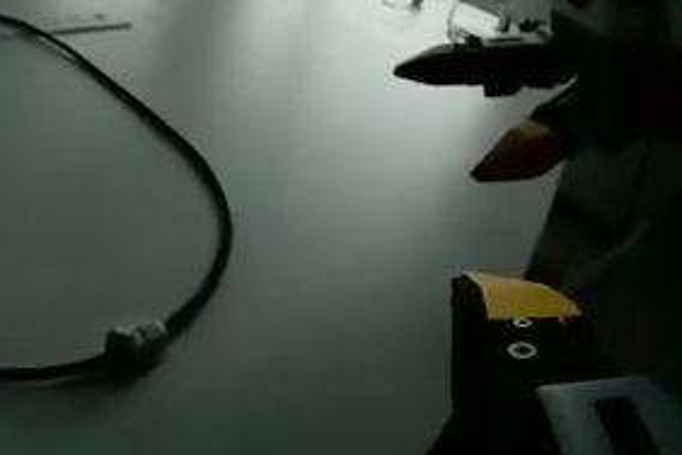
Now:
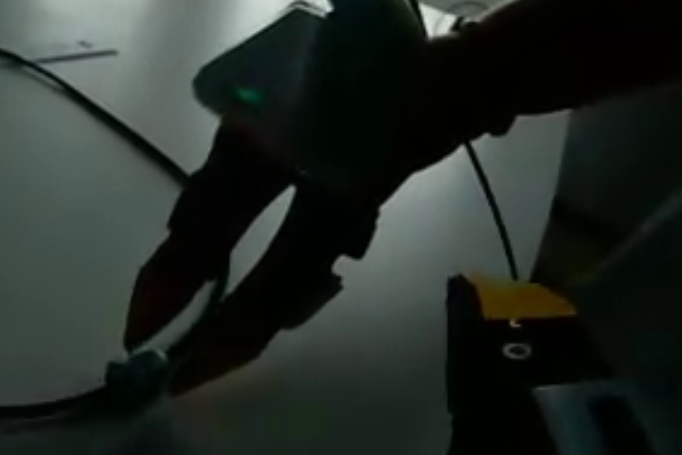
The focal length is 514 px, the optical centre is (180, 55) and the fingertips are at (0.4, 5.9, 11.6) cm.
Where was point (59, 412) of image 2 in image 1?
[60, 377]
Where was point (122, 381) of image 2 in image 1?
[120, 349]
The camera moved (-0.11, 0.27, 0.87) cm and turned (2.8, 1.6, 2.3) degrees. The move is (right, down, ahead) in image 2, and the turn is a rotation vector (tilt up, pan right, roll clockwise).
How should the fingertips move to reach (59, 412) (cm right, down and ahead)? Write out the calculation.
Match in image 1: (60, 377)
Lens distortion: too large to triangulate
Estimated depth: about 19.6 cm
Right of the camera: about -5.8 cm
Down from the camera: about 16.9 cm
From the fingertips = (right, down, depth) - fingertips = (-5.8, 16.9, 19.6) - (0.4, 5.9, 11.6) = (-6.2, 11.0, 8.0) cm
If I closed now, would that point be between the fingertips? no
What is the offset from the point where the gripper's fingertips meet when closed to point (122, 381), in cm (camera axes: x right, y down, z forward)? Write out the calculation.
Match in image 1: (120, 349)
Lens distortion: too large to triangulate
Estimated depth: about 20.8 cm
Right of the camera: about -2.8 cm
Down from the camera: about 15.5 cm
From the fingertips = (right, down, depth) - fingertips = (-2.8, 15.5, 20.8) - (0.4, 5.9, 11.6) = (-3.2, 9.6, 9.2) cm
If I closed now, would that point be between the fingertips? no
